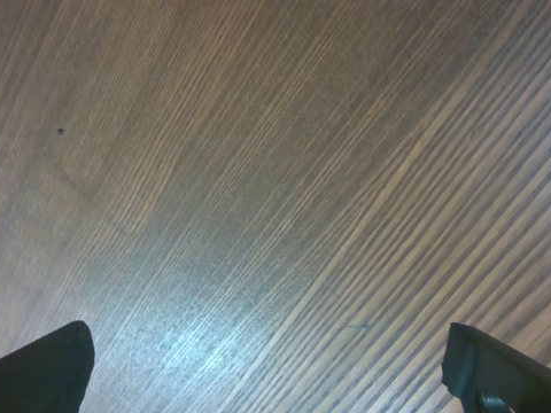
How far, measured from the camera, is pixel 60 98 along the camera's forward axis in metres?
0.271

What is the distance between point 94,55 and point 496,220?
10.94 inches

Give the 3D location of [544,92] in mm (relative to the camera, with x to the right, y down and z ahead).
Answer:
(137, -58, 188)

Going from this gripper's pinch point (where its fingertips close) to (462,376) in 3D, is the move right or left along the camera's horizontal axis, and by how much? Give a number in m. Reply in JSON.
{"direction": "right", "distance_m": 0.045}

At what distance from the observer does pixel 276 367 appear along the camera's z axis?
248mm

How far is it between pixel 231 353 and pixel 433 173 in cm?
17.6

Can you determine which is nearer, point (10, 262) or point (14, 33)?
point (14, 33)

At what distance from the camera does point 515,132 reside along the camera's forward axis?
0.194 meters

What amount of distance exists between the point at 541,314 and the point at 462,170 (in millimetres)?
89

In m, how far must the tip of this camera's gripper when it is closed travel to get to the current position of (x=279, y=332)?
0.157

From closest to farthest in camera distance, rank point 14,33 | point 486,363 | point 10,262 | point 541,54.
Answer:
1. point 486,363
2. point 541,54
3. point 14,33
4. point 10,262

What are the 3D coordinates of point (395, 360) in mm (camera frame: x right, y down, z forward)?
(73, 94, 225)

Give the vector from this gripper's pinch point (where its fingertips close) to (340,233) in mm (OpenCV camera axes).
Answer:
(40, -18, 131)

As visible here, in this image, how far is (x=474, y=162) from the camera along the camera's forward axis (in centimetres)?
20.1

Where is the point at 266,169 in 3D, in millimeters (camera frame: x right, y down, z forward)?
(-5, -23, 234)

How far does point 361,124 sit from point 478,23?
0.254ft

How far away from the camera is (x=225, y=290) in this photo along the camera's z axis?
0.252 meters

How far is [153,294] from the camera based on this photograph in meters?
0.268

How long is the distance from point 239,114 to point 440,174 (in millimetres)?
125

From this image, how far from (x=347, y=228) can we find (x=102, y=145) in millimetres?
182

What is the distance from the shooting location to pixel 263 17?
22.3 cm

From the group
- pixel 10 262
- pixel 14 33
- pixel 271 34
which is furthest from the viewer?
pixel 10 262

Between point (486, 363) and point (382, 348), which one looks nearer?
point (486, 363)

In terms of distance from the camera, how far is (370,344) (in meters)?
0.229

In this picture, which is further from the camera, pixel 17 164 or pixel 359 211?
pixel 17 164

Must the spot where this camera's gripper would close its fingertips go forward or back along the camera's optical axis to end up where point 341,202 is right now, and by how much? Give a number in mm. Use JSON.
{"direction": "forward", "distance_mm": 128}

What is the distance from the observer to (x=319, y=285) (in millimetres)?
233
